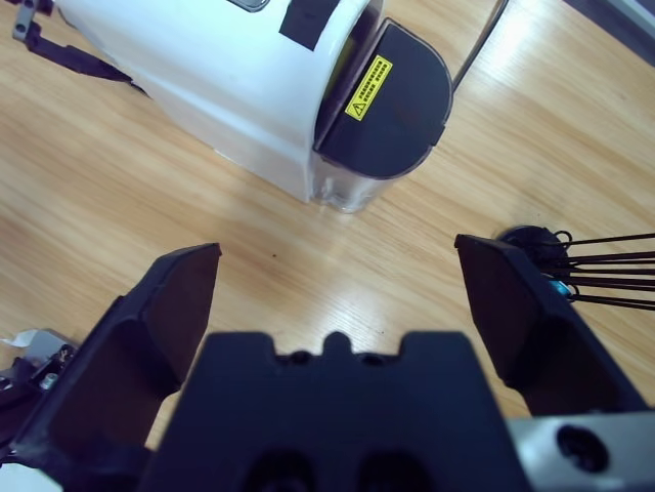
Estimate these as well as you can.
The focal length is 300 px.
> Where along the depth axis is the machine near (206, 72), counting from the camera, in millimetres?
181 mm
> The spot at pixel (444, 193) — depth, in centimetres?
38.2 cm
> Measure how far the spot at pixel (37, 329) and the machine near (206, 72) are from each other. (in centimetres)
35.8 cm
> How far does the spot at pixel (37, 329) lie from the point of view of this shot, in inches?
13.2 in
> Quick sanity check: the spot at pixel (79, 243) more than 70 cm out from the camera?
no
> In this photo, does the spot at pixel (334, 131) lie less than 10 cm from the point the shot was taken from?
no
